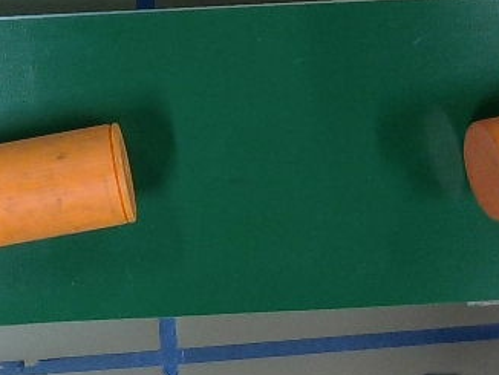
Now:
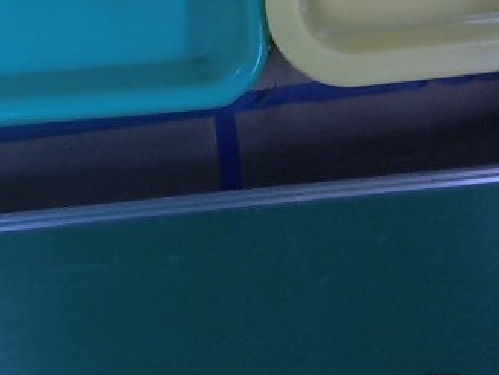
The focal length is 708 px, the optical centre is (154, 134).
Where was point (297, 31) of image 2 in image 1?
out of view
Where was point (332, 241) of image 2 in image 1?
[210, 44]
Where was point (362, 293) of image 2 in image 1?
[233, 91]
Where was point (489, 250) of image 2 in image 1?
[342, 60]
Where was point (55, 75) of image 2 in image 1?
out of view
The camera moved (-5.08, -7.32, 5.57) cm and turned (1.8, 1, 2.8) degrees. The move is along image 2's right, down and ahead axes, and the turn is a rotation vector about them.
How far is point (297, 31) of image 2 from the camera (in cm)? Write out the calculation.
Same point in image 1: out of view, so can't triangulate
Estimated depth ≈ 30.1 cm
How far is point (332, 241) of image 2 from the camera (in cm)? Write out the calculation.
Same point in image 1: (210, 44)
Lens distortion: small
Corrected for the turn = (210, 44) rotated by (-1.8, -1, -2.8) degrees = (194, 64)
Disparity in y = 64 − 241 = -177 px
Pixels from centre = 64 − 134 = -70 px
Depth = (focal length × move down − pixels from centre × move ahead) / disparity = (708 × (-7.32) − (-70) × 5.57) / (-177) = (-5182.56 − (-389.9)) / (-177) = -4792.66 / (-177) = 27.1 cm
